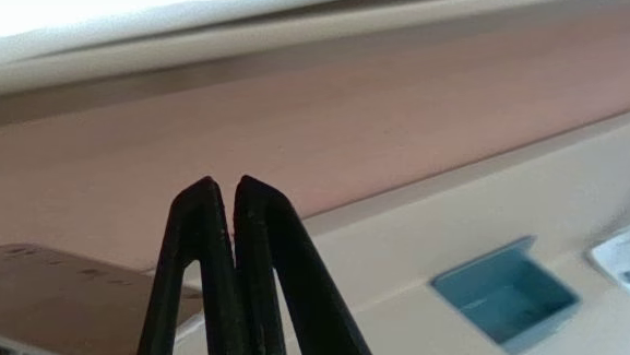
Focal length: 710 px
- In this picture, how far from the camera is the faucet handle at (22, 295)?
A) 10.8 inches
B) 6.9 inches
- B
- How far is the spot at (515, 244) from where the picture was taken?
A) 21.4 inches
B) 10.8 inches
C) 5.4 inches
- A
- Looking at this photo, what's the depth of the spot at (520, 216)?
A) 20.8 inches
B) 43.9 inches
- A
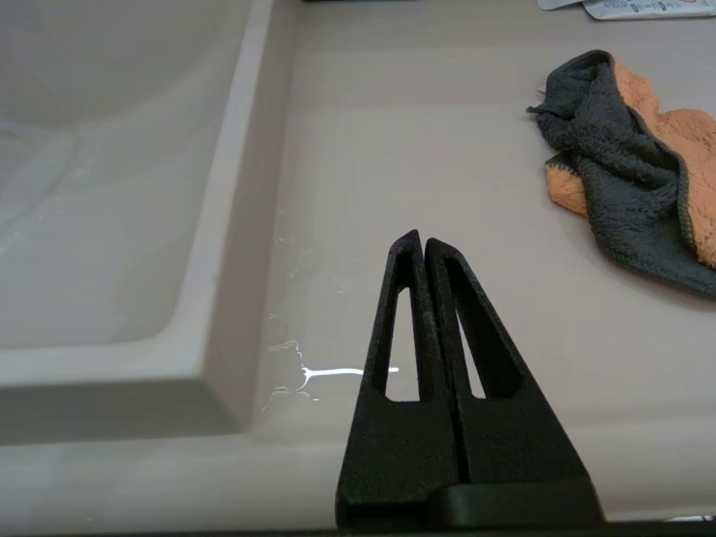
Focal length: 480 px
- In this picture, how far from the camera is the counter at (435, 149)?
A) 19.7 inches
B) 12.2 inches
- B
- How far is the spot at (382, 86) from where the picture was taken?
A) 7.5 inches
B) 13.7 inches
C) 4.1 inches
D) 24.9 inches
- B
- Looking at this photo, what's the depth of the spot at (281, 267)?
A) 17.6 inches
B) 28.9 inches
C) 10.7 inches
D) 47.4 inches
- C
